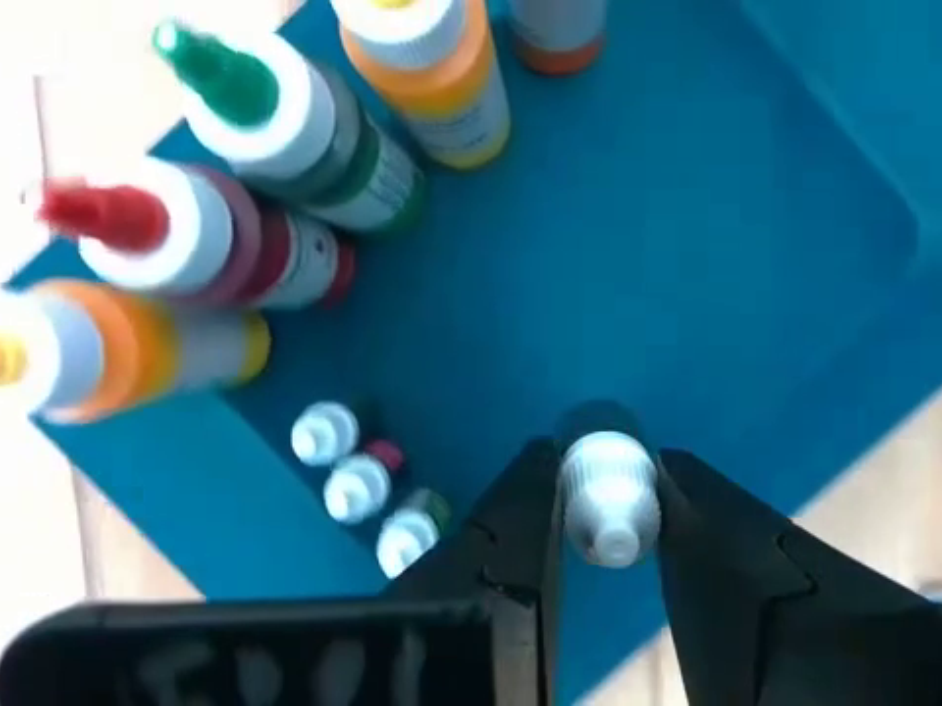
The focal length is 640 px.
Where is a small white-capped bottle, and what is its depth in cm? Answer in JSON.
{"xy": [366, 471], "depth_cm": 19.7}
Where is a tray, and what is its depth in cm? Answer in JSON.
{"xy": [784, 204], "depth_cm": 22.5}
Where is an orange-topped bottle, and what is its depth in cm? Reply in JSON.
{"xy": [418, 42], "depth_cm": 13.1}
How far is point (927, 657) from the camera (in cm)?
4.4
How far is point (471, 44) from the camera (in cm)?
14.6
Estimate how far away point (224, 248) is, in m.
0.142
